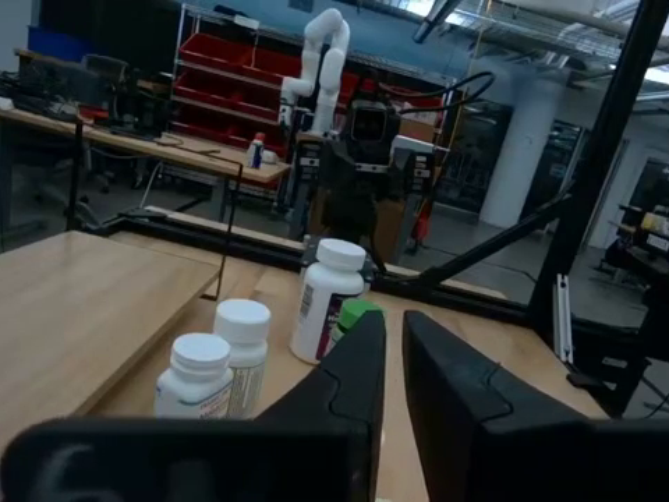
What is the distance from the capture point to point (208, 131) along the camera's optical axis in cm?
356.5

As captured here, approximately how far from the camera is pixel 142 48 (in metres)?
4.014

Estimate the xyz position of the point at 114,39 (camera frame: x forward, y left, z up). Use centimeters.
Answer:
(399.6, 190.1, 183.2)

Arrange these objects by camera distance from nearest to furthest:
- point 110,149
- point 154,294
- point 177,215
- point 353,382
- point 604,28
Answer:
point 353,382 → point 154,294 → point 177,215 → point 110,149 → point 604,28

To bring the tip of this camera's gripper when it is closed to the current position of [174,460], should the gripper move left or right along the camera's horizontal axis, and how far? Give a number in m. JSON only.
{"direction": "left", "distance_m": 0.028}

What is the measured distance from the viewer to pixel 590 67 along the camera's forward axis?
13.807 ft

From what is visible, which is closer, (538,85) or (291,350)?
(291,350)

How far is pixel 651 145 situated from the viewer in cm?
408.8

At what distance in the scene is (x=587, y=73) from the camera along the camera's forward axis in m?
4.233

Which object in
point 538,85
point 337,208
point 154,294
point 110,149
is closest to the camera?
point 154,294

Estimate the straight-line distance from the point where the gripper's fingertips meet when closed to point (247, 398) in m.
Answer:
0.298

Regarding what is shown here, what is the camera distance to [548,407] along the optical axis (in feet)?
0.199

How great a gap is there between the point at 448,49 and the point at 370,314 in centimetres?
480.9

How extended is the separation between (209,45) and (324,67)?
7.157 ft

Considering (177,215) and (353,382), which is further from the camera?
(177,215)

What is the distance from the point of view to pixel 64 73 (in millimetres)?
2844

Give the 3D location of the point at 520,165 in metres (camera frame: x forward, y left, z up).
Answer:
(4.498, -1.895, 0.872)

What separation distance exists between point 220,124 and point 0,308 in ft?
11.877

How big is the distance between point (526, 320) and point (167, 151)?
185.6cm

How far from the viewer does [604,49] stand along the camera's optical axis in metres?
3.988

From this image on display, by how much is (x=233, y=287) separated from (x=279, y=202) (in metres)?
2.819

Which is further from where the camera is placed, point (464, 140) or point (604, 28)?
point (464, 140)

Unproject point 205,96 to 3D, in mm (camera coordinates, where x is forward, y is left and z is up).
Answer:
(3783, 1061, 1271)

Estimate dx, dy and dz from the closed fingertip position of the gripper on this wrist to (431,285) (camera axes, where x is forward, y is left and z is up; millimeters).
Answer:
(688, -157, -41)

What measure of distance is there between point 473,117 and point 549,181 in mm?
1000

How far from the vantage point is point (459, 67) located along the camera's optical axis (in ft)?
14.373

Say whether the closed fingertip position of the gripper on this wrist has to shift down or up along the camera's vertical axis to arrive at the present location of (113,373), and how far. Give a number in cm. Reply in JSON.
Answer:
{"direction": "down", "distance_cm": 6.9}
